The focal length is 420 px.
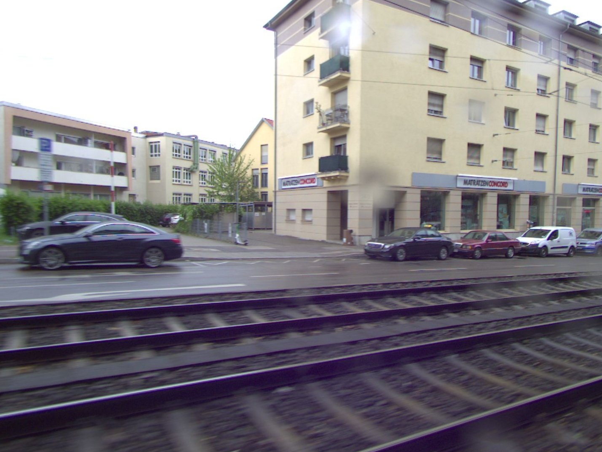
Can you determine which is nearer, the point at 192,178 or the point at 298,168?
the point at 298,168

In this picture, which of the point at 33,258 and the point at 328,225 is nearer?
the point at 33,258

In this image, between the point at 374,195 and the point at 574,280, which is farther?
the point at 374,195

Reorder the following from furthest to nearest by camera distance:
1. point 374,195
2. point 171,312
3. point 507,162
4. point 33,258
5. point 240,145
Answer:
point 240,145 → point 507,162 → point 374,195 → point 33,258 → point 171,312

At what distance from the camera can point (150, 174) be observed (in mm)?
53302

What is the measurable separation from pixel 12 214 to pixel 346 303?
697 inches

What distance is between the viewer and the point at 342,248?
70.5 ft

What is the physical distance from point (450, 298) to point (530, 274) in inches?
203

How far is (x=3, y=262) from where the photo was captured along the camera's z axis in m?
13.4

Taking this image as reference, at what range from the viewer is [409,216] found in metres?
25.8

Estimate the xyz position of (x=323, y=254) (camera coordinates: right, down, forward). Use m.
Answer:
(1.06, 1.27, 19.40)

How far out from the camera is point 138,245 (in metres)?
12.7

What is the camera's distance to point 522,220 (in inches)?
1247

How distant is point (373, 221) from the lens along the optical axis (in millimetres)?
28659

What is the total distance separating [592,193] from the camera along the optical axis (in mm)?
37192

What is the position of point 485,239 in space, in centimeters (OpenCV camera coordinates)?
(958, 66, 2187)

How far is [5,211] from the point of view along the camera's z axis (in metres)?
18.8

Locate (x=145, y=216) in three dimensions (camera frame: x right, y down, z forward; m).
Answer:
(-16.53, -0.95, 43.98)

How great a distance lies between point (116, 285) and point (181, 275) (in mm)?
2258

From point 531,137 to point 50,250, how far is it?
107ft

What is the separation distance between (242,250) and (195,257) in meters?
3.14

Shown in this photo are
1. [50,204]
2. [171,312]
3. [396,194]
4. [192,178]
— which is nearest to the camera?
[171,312]

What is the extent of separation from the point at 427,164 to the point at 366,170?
497 cm
